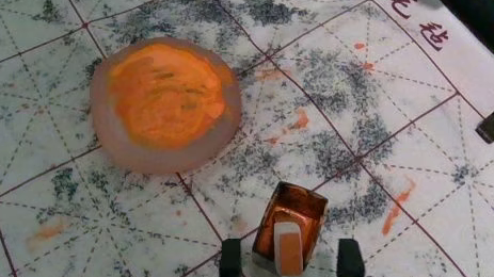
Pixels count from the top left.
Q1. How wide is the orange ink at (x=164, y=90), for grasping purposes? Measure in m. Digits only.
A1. 0.076

